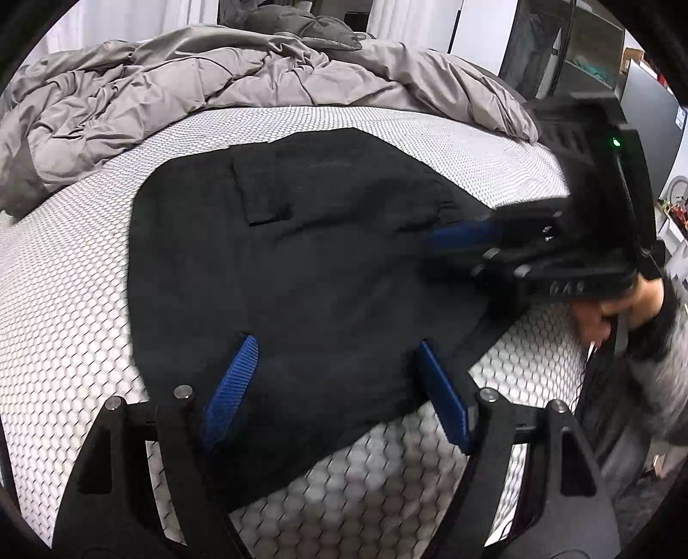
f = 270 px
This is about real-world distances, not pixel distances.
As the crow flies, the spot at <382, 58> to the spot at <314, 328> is 77 centimetres.
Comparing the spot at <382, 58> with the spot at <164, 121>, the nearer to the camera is the spot at <164, 121>.
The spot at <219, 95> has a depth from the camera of 47 centimetres.
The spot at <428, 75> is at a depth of 55 centimetres.
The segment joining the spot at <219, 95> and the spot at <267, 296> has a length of 58 centimetres.
